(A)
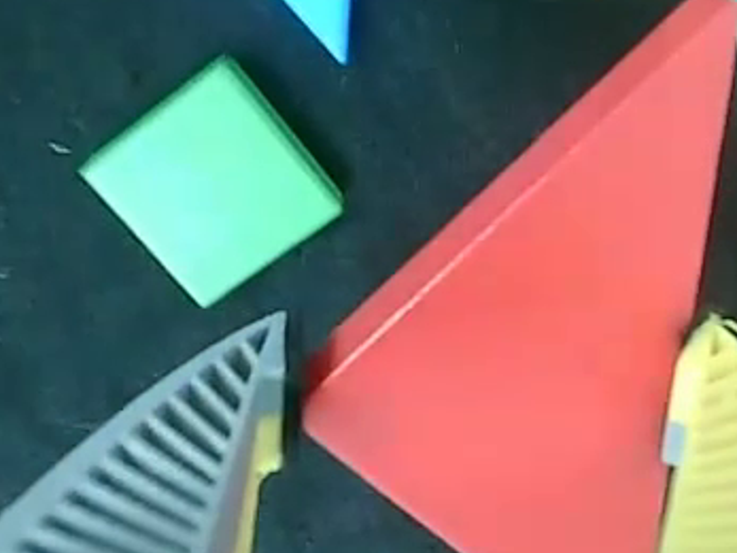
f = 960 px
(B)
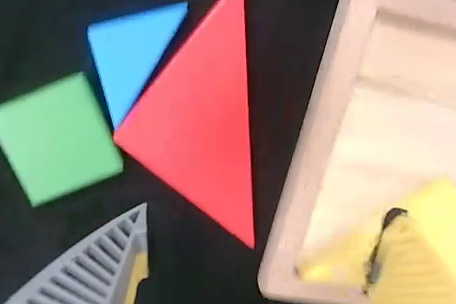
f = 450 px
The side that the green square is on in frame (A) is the left.
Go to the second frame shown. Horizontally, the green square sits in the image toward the left.
